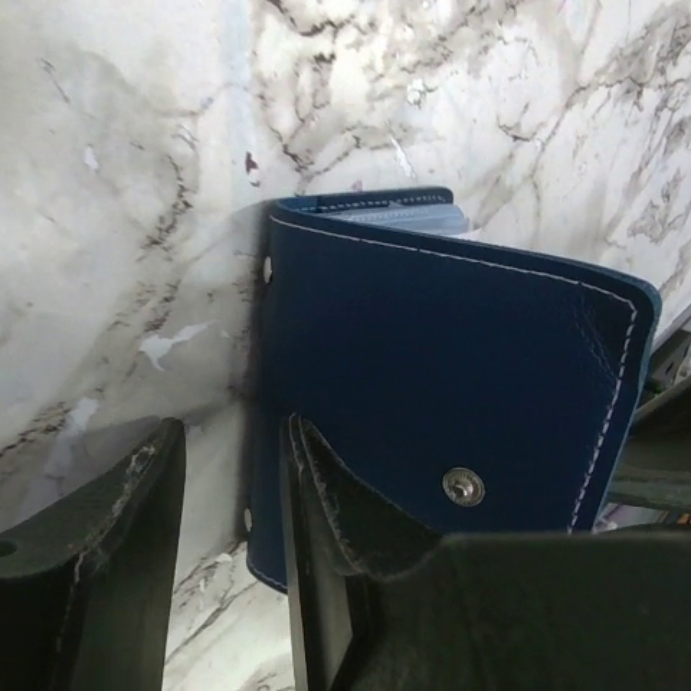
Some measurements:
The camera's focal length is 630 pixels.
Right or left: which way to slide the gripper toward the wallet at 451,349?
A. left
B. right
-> B
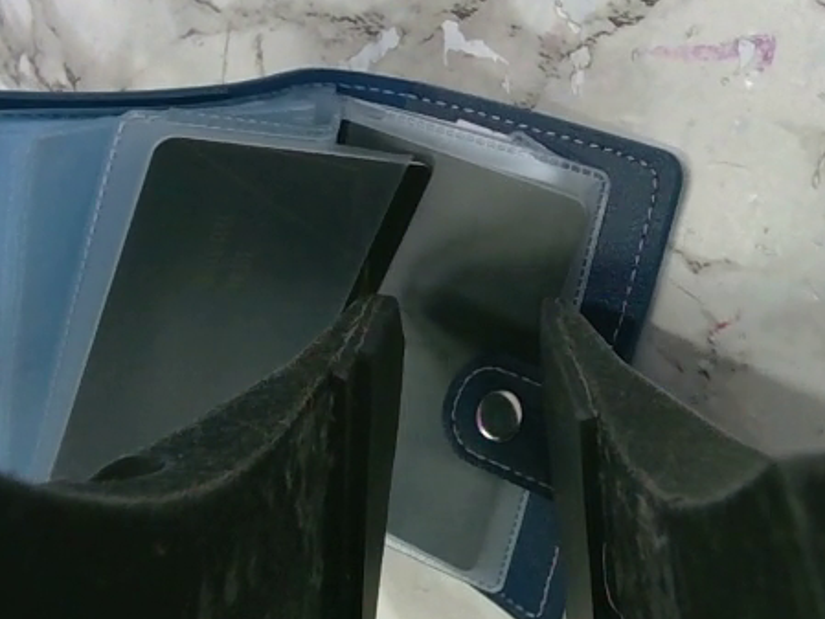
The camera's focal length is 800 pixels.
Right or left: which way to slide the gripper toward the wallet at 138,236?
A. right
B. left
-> B
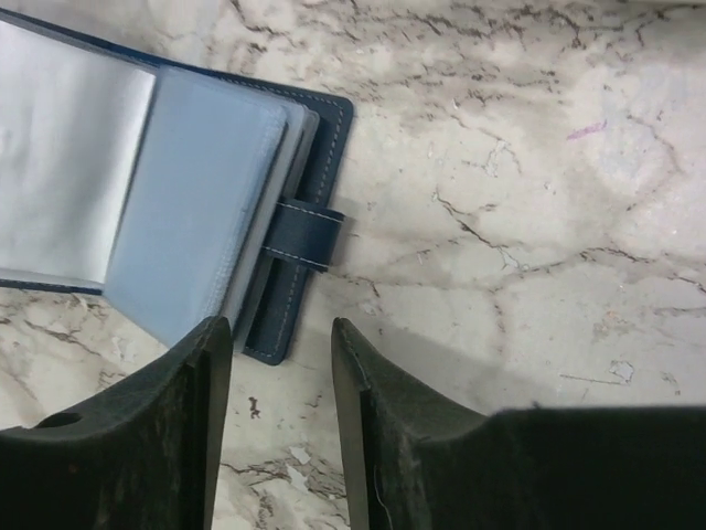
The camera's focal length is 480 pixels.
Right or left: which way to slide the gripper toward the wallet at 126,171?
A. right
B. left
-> B
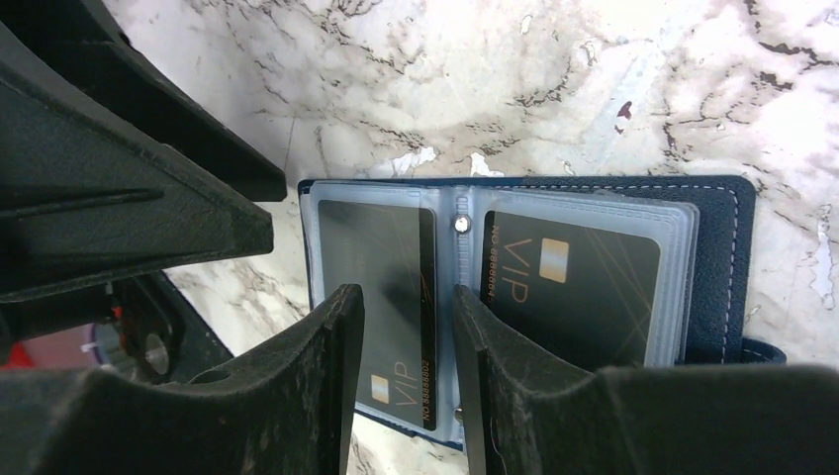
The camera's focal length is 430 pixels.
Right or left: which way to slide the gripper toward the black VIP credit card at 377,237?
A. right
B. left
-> B
